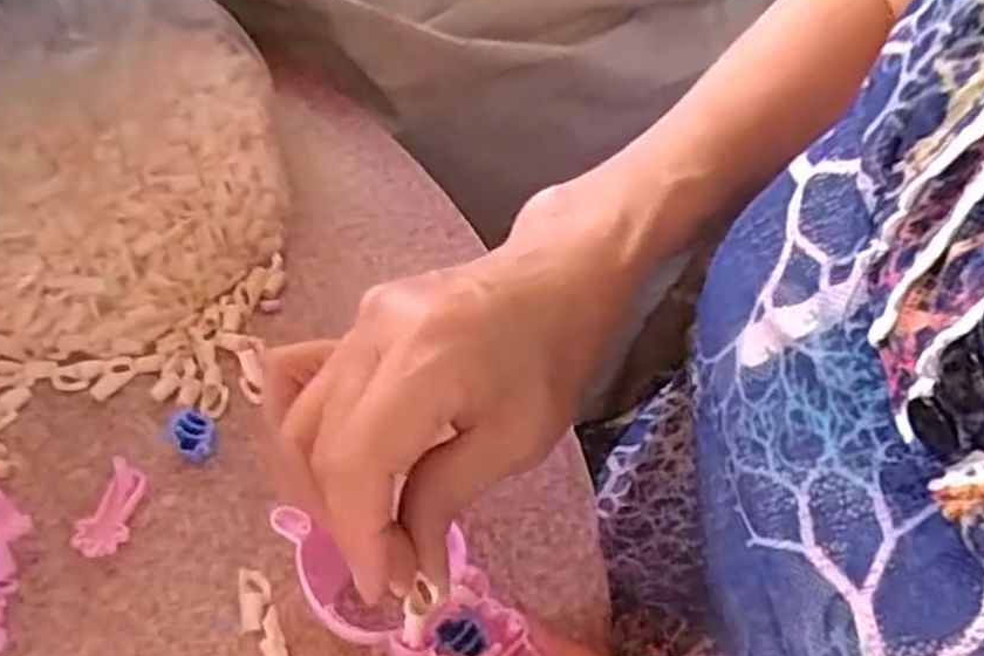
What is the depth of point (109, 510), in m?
0.322
